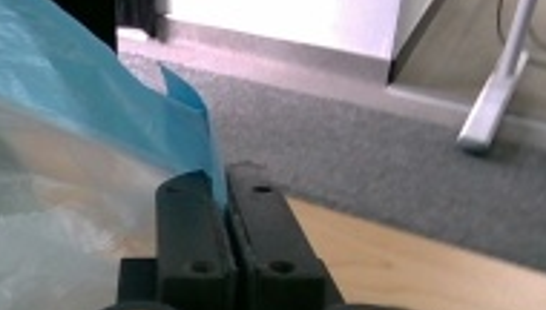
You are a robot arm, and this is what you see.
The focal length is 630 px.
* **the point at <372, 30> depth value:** 1.78 m
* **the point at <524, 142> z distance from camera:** 1.62 m
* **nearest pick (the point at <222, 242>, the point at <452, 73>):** the point at <222, 242>
